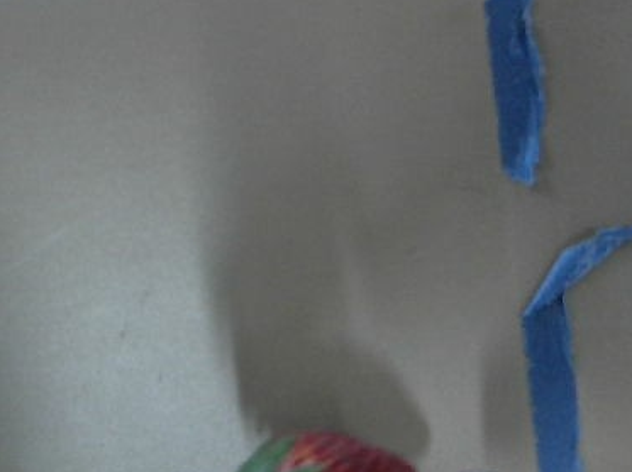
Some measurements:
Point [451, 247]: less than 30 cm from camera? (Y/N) Y.
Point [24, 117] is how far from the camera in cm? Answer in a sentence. That's 16.3 cm.
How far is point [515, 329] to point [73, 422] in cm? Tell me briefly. Roughly 10.0 cm in a straight line.
